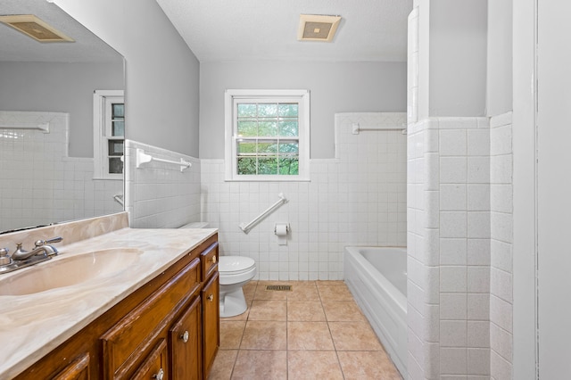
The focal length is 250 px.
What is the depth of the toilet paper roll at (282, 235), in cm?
270.8
